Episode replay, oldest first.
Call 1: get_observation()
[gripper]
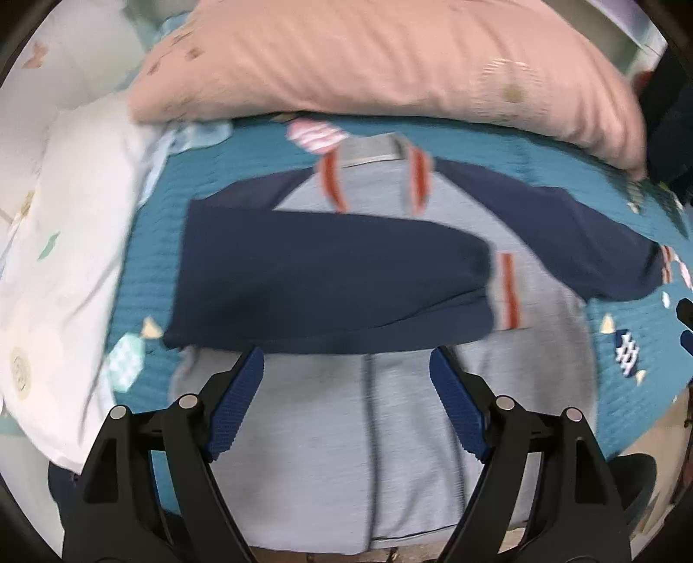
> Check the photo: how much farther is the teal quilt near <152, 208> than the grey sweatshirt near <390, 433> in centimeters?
Close to 9.7 cm.
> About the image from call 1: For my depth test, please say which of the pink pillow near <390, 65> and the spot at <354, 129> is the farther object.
Looks like the spot at <354, 129>.
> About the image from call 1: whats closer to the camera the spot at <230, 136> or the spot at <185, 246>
The spot at <185, 246>, by the look of it.
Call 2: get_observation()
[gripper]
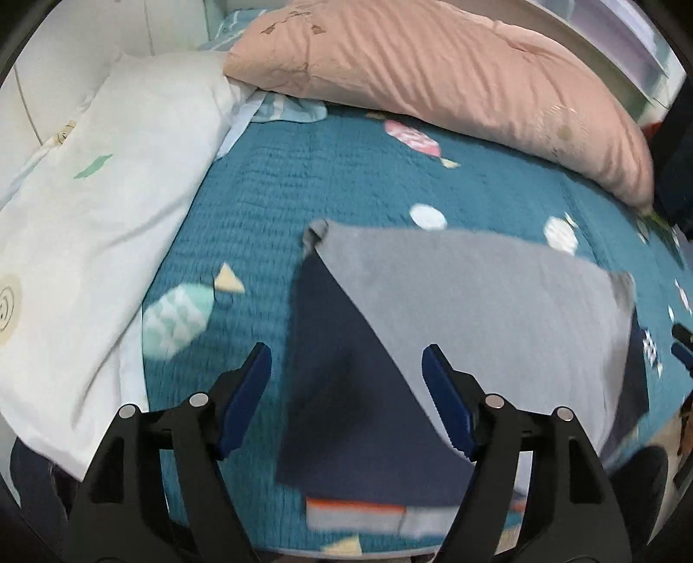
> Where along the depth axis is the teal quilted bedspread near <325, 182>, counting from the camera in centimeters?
About 29.6 cm from the camera.
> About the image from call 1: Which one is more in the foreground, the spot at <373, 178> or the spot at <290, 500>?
The spot at <290, 500>, I think.
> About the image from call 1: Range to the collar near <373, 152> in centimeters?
The collar near <373, 152> sits about 30.5 cm away.
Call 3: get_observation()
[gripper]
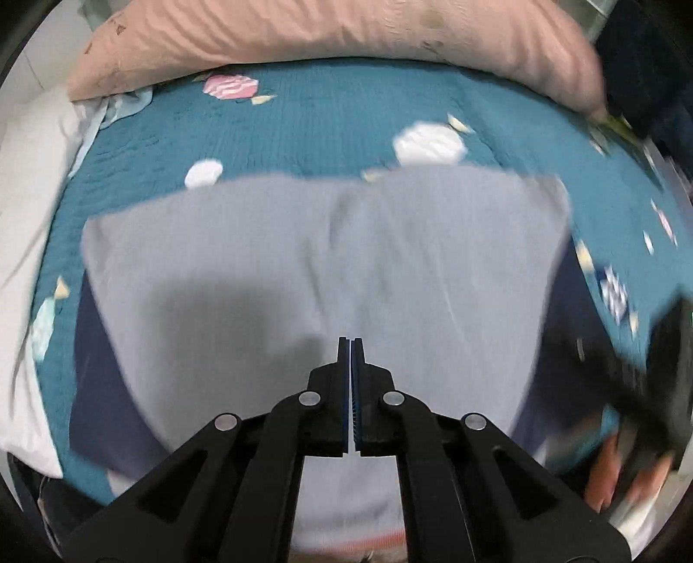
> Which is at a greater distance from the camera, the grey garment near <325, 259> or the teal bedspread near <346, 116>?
The teal bedspread, it's more distant.
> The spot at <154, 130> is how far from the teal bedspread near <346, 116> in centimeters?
roughly 27.1 cm
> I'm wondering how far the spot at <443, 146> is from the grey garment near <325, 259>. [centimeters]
approx 18.7 cm
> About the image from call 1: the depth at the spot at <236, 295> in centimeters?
Somewhere near 24.6 cm.
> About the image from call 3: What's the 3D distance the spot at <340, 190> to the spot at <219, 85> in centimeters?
Best guess: 29.5 cm.
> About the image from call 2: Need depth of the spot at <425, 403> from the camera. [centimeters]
Around 16.8 cm.
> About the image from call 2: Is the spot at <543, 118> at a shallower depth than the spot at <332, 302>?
No
